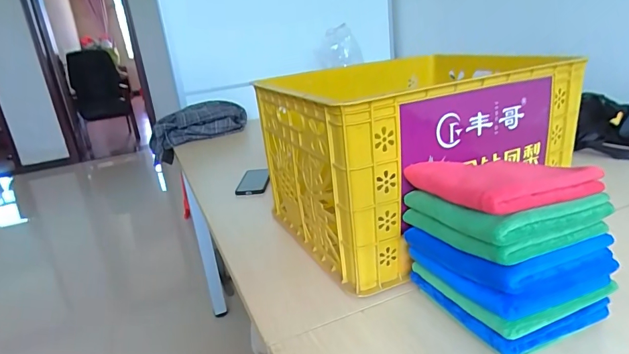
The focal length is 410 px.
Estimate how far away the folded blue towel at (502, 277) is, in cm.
52.3
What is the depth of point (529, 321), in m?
0.51
